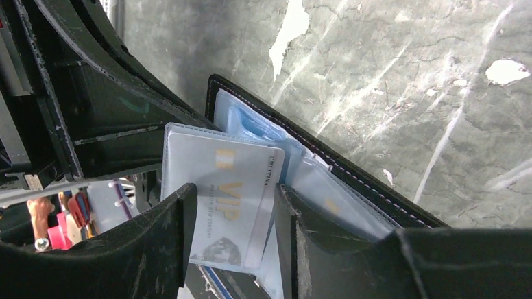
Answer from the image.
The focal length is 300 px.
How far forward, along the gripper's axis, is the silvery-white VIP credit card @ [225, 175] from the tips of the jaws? Still 0.7 cm.
